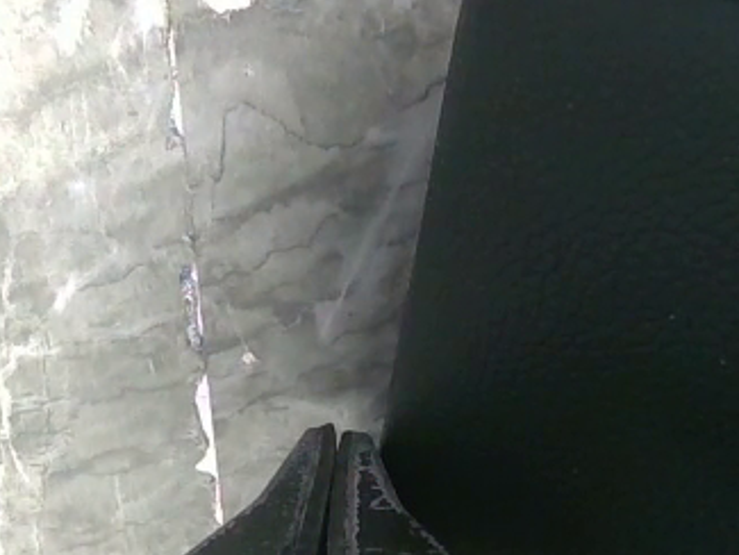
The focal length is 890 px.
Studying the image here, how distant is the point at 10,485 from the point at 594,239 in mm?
113

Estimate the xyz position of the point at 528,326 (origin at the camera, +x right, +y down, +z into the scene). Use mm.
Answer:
(20, 6, 113)

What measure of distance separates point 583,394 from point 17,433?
9.8 cm

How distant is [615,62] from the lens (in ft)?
0.321

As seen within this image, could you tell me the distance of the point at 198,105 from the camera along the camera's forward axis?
133 millimetres

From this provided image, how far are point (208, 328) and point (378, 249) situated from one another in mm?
32

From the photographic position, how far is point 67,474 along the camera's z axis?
15.9 centimetres

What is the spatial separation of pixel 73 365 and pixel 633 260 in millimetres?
94

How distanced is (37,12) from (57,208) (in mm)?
28

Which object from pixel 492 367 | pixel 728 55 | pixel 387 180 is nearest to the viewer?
pixel 728 55

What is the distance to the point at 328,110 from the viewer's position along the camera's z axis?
0.138 metres

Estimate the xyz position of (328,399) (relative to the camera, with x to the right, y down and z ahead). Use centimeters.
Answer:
(-0.8, 2.3, 16.5)

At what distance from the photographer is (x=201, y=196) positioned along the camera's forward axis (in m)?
0.140

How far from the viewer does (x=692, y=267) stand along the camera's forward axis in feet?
0.318

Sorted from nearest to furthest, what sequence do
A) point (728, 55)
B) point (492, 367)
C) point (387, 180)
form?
point (728, 55) < point (492, 367) < point (387, 180)

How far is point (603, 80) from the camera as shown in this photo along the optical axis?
9.9 cm

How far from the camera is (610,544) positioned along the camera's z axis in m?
0.112

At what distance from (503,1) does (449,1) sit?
0.097ft

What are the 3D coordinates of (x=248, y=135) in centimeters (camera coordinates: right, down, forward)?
(-1.8, -2.1, 13.7)

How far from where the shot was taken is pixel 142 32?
126mm

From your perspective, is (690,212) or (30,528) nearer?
(690,212)

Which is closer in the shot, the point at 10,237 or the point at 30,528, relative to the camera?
the point at 10,237

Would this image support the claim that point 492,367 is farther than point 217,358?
No
